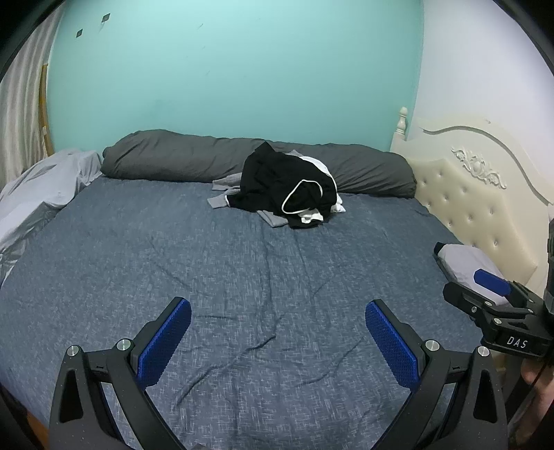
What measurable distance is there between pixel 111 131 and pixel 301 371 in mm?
1654

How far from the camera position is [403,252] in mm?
743

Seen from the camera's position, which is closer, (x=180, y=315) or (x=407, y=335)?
(x=407, y=335)

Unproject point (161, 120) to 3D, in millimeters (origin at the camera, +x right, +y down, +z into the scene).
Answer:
(-717, -719, 1058)

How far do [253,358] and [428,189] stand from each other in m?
1.253

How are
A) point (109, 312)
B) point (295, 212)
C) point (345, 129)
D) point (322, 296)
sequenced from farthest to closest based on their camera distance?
point (345, 129) → point (295, 212) → point (322, 296) → point (109, 312)

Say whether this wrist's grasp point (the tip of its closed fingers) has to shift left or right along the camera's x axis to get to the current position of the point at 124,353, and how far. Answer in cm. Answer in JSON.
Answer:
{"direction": "left", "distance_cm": 5.7}

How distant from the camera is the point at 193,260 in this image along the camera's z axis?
577 mm

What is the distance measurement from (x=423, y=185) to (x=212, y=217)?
119.2 cm

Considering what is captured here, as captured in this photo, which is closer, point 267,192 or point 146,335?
point 146,335

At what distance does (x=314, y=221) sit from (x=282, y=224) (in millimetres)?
137

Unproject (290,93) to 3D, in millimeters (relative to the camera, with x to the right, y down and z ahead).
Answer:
(88, -862, 1096)

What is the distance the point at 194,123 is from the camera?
111.6cm

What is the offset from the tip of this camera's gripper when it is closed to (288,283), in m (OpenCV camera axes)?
(0.034, 0.097, 0.441)

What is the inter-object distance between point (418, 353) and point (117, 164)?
4.188 ft

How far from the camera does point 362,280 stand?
0.608 m

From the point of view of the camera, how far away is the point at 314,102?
1.139m

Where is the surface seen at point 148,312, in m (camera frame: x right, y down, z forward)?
(-0.299, 0.179, 0.412)

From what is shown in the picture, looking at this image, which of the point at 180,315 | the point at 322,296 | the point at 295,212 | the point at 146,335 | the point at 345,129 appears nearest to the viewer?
the point at 146,335

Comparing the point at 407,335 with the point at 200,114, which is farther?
the point at 200,114

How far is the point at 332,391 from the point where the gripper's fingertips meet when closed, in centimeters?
36.4

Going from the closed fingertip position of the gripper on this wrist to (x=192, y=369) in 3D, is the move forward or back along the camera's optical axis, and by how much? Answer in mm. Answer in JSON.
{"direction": "forward", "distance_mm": 211}

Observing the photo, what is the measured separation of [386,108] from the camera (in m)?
1.164

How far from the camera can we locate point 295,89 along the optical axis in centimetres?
108.3

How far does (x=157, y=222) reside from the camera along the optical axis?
0.685 m

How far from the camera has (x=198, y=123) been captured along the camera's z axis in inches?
44.24

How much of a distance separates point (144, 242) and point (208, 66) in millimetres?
1072
